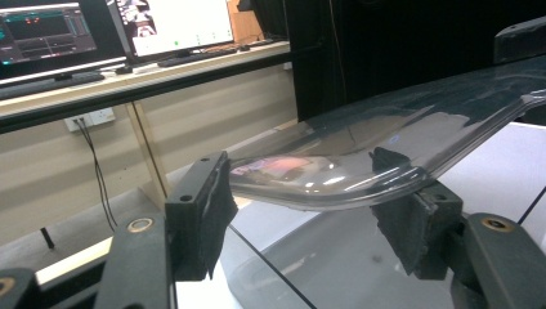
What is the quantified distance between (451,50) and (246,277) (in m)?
1.185

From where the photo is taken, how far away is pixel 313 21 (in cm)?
130.7

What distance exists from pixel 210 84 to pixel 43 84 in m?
0.741

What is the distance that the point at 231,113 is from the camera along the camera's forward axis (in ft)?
5.165

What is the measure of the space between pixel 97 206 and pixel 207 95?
38.40 inches

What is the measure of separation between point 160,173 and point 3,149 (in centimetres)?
58.3

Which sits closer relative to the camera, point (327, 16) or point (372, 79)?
point (327, 16)

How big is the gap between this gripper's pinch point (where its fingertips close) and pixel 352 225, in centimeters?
19.7

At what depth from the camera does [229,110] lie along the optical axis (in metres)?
1.562

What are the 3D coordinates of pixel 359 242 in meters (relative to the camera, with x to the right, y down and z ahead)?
(0.082, 0.083, 0.263)

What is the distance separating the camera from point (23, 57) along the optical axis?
122.9cm

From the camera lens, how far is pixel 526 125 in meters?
0.433

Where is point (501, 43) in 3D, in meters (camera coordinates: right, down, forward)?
(0.165, -0.081, 0.200)

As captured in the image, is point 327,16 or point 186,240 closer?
point 186,240

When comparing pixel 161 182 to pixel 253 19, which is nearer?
pixel 161 182

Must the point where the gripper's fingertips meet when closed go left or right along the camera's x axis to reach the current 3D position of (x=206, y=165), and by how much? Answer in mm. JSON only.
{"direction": "left", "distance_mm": 32}

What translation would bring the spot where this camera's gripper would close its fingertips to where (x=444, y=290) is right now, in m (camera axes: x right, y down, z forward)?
(0.119, 0.094, 0.094)

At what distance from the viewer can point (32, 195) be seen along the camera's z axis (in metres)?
1.080

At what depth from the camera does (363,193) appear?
0.262 feet

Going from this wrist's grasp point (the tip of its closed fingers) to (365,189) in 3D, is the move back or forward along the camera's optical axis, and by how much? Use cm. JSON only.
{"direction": "back", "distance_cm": 3.3}

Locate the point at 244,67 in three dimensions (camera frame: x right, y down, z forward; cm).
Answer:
(-11.9, -35.3, 112.8)

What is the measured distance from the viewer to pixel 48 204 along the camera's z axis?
112.0 centimetres

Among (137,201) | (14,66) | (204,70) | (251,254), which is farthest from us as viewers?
(137,201)

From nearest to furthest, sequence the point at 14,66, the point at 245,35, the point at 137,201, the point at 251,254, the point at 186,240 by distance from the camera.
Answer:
the point at 186,240 → the point at 251,254 → the point at 14,66 → the point at 137,201 → the point at 245,35

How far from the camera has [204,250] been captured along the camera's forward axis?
0.251 ft

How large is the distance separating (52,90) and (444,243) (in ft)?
4.974

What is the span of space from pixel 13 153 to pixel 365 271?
1287 millimetres
